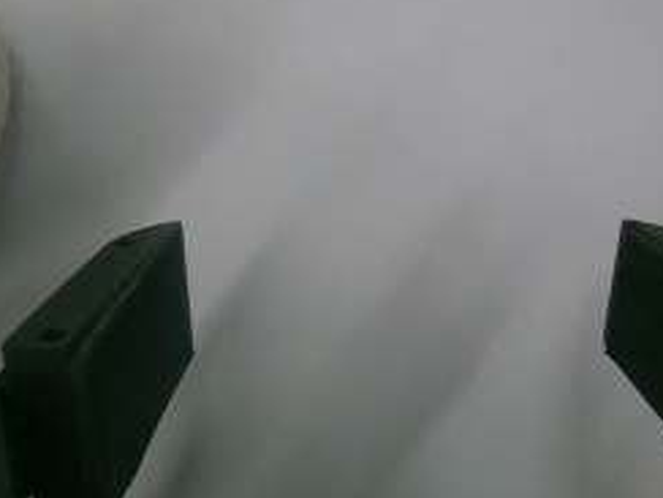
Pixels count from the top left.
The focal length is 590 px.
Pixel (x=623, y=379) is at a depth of 0.13 metres.
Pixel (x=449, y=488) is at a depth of 0.12 metres.
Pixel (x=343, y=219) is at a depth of 0.13 metres.
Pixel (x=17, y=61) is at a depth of 0.14 metres.
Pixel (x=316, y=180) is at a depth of 0.13 metres.
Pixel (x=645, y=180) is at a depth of 0.14 metres.
